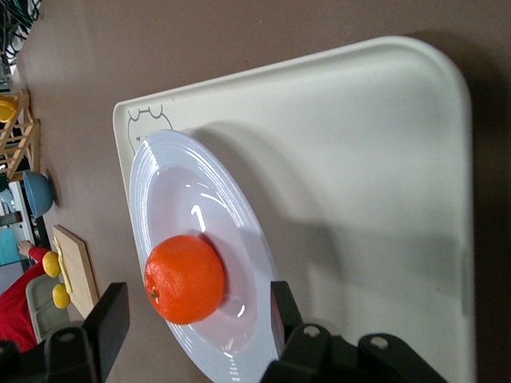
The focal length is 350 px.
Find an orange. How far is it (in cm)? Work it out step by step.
Location: (185, 271)
Edges: (170, 238), (198, 320)
Apparent size = sqrt((198 - 170)^2 + (320 - 238)^2) = 87 px
Real size ≈ 7.2 cm
Distance from the camera = focal length * real size / apparent size = 350 * 7.2 / 87 = 29.0 cm
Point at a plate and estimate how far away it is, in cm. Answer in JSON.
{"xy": [182, 191], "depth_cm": 34.6}
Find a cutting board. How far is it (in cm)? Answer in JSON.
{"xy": [75, 253], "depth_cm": 83.0}
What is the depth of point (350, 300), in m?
0.206
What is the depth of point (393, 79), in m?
0.158
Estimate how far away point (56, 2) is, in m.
0.575
